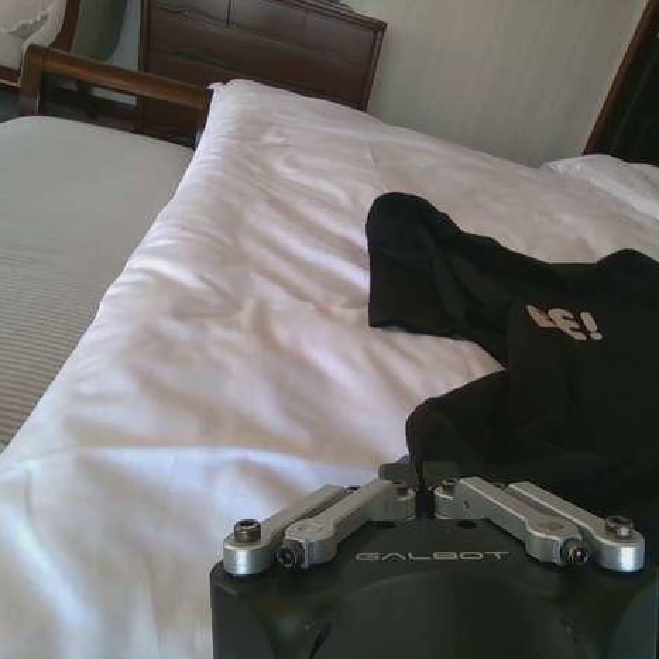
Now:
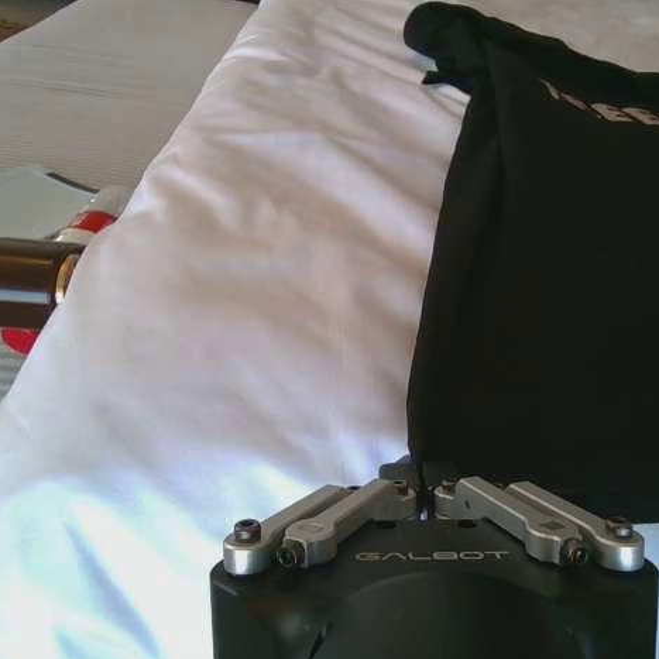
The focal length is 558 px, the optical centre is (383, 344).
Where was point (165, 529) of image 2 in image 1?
out of view
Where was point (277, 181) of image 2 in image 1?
[173, 549]
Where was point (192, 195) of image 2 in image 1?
[42, 595]
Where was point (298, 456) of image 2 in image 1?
out of view
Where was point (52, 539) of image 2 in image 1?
out of view
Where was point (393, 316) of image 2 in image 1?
out of view
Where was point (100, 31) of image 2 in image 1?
[3, 174]
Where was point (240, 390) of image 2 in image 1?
out of view
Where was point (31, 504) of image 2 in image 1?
out of view
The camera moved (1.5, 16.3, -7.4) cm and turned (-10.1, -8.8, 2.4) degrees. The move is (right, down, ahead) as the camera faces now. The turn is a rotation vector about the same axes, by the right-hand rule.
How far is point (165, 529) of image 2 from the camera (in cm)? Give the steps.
In image 1: out of view, so can't triangulate
Depth by eye ~ 20.8 cm
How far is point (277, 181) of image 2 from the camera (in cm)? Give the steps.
In image 1: (173, 549)
Lens distortion: small
Corrected for the turn = (173, 549) rotated by (10.1, 8.8, -2.4) degrees = (280, 443)
Parallax in y = 443 - 181 = 262 px
Pixels from centre = 443 - 344 = 99 px
Depth = (focal length * move down - pixels from centre * move ahead) / parallax = (558 * 16.3 - 99 * (-7.4)) / 262 = (9095.4 - (-732.6)) / 262 = 9828 / 262 = 37.5 cm
